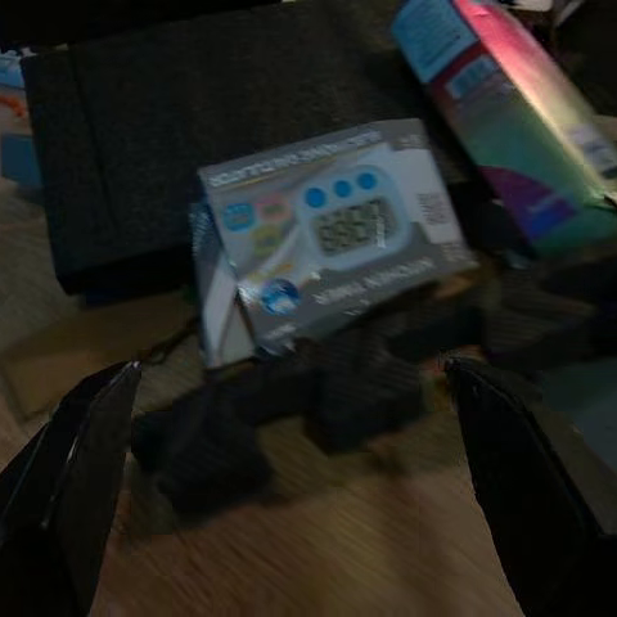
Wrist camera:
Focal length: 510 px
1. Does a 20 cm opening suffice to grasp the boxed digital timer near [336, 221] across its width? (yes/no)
yes
